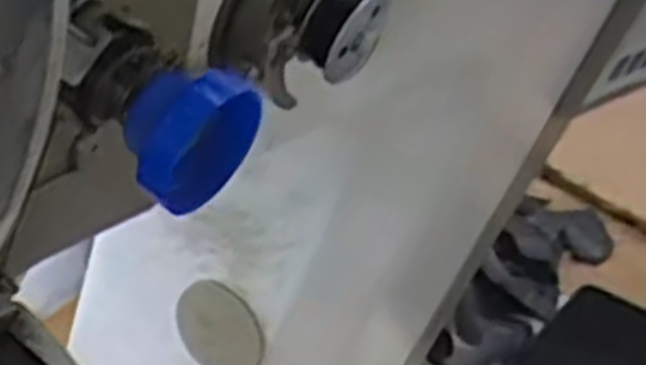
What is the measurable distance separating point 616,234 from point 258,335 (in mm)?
629

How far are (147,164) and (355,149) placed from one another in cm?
23.0

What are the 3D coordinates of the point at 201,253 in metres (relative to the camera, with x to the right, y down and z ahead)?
(-0.053, 0.031, 0.459)

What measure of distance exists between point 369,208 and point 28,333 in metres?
0.25

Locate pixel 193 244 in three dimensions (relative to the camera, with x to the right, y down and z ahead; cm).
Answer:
(-5.7, 2.7, 45.8)

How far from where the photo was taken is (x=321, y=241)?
428 mm

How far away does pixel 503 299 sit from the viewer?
83.3 centimetres

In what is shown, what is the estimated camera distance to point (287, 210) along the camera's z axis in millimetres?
421

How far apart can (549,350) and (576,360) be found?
0.066 ft

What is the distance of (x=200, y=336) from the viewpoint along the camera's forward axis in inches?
18.40

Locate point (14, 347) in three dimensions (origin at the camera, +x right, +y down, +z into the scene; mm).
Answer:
(-56, 30, 183)

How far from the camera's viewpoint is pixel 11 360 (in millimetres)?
182

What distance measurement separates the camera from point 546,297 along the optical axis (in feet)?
2.84

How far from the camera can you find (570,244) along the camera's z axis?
972mm

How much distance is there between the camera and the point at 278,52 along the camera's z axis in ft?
0.73

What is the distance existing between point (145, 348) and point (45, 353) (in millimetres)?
327

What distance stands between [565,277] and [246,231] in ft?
1.80

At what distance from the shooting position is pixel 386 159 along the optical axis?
396 mm
